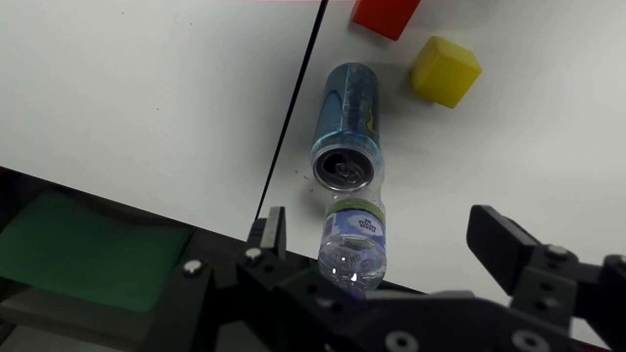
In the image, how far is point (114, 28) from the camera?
1.364 feet

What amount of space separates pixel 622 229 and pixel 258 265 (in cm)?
64.0

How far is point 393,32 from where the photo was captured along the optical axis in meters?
0.326

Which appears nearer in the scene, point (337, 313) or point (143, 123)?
point (337, 313)

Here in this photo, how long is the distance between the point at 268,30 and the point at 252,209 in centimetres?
31.8

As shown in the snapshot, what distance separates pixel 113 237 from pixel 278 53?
836mm

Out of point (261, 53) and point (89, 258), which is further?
point (89, 258)

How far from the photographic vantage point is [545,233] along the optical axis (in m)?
0.540

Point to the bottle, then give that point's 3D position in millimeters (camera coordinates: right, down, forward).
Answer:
(352, 235), at (46, 62, 344)

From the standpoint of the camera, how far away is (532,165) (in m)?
0.459

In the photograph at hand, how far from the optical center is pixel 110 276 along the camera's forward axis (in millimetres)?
910

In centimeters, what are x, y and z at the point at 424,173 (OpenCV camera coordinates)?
(17.2, -0.3, 49.6)

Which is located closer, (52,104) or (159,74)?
(159,74)

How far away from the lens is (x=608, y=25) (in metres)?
0.339

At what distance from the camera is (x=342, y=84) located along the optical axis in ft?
1.164

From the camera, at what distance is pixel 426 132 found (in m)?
0.450

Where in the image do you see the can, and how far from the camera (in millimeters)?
(348, 110), 310 millimeters

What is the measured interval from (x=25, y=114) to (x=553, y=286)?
690 millimetres

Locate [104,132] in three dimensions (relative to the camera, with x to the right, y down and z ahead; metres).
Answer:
(-0.322, -0.069, 0.531)
